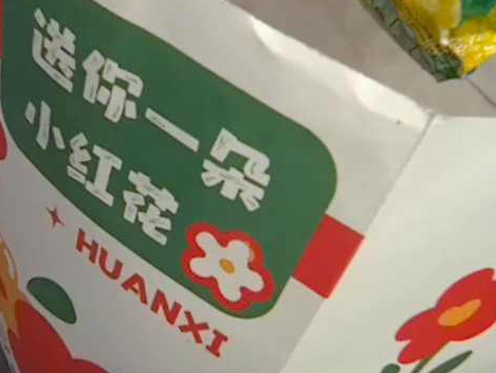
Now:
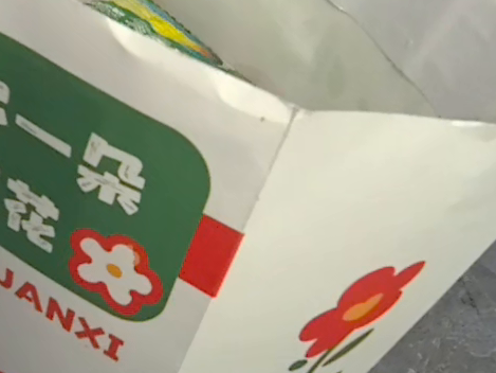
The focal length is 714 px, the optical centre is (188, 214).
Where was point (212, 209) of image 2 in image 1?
[335, 209]
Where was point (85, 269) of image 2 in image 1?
[197, 263]
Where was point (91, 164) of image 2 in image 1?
[217, 159]
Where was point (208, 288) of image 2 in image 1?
[322, 288]
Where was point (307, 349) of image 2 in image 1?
[399, 352]
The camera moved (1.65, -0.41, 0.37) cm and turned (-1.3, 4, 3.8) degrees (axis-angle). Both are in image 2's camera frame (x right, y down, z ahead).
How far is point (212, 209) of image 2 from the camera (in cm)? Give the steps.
Match in image 1: (335, 209)
Lens distortion: small
With the camera's turn undone = (335, 209) rotated by (1.3, -4, -3.8) degrees = (283, 185)
Shift in x = 283 - 212 = 71 px
Pixels from centre = 283 - 188 = 95 px
Depth = (focal length * move right - pixels from centre * move ahead) / shift = (714 * 1.65 - 95 * 0.37) / 71 = (1178.1 - 35.15) / 71 = 1142.95 / 71 = 16.1 cm
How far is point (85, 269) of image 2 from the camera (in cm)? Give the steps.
Match in image 1: (197, 263)
Lens distortion: small
With the camera's turn undone = (197, 263) rotated by (1.3, -4, -3.8) degrees = (150, 248)
Shift in x = 150 - 85 = 65 px
Pixels from centre = 150 - 188 = -38 px
Depth = (focal length * move right - pixels from centre * move ahead) / shift = (714 * 1.65 - (-38) * 0.37) / 65 = (1178.1 - (-14.06)) / 65 = 1192.16 / 65 = 18.3 cm
